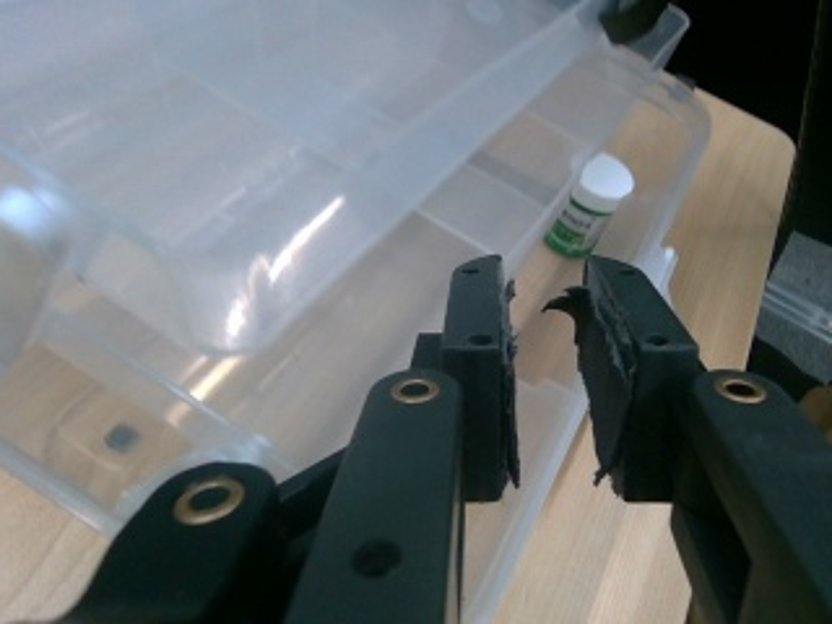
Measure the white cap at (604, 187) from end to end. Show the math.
Real span: about 2.9 cm
Edges: (582, 168), (620, 201)
Span in the image = sqrt((620 - 582)^2 + (201 - 168)^2) = 50 px
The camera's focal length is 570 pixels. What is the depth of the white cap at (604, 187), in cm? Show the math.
Distance = focal length * real span / span in the image = 570 * 2.9 / 50 = 33.1 cm
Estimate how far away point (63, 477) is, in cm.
21.9
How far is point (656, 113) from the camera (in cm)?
49.5
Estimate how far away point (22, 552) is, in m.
0.205
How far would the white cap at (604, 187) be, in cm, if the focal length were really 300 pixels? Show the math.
Distance = focal length * real span / span in the image = 300 * 2.9 / 50 = 17.4 cm
